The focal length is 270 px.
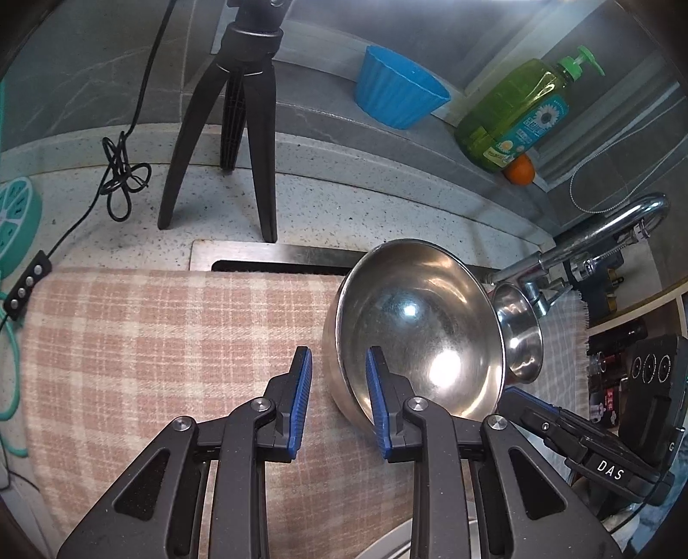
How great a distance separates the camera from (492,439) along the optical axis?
0.058 meters

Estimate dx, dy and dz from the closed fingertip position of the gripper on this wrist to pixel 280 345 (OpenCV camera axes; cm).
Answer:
(-4.2, 0.8, 5.2)

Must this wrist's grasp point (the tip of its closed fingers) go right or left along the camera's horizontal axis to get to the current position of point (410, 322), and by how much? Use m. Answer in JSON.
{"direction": "right", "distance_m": 0.049}

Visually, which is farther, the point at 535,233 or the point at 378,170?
the point at 535,233

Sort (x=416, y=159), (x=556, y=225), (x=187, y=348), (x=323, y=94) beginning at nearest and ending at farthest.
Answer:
1. (x=187, y=348)
2. (x=323, y=94)
3. (x=416, y=159)
4. (x=556, y=225)

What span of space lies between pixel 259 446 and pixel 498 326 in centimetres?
19.3

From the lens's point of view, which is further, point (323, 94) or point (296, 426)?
point (323, 94)

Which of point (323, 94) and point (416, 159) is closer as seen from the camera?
point (323, 94)

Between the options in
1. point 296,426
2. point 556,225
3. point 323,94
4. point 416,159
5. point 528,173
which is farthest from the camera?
point 556,225

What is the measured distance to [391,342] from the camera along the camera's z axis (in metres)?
0.168

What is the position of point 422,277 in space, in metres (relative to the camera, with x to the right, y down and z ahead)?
(0.061, -0.006, 0.189)

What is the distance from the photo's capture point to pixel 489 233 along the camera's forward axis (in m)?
0.434

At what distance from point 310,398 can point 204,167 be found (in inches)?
10.03

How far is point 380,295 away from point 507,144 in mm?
310

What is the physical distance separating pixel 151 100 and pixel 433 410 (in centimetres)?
31.2

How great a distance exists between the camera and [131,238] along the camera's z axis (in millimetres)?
185

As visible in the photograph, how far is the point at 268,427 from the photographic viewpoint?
71mm

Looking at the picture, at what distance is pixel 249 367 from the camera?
0.549ft

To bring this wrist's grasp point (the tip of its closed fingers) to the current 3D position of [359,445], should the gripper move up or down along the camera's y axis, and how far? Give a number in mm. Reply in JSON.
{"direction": "down", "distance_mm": 87}

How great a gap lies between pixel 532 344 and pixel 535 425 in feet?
0.548

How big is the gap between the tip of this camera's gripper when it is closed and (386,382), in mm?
41

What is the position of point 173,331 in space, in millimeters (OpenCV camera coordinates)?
(-114, 31, 154)

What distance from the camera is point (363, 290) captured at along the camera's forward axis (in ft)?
0.543

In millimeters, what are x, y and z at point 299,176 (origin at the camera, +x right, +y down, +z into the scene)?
(-47, -127, 289)

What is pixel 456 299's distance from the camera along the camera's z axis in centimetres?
19.5

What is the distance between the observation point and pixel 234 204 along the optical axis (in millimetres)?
243

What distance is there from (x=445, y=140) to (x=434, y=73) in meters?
0.116
